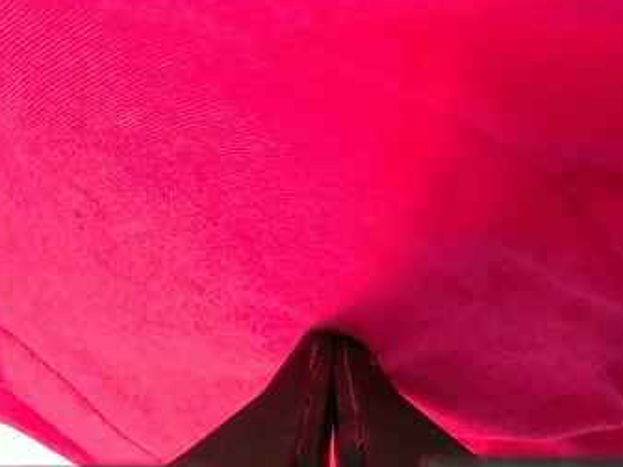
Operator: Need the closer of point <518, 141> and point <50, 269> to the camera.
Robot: Point <518, 141>.
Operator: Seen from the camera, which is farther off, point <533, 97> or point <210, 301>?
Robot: Point <210, 301>.
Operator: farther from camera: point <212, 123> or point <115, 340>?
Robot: Point <115, 340>.
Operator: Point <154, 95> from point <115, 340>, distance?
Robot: 0.071 meters.
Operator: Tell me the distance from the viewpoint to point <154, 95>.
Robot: 0.121 meters.
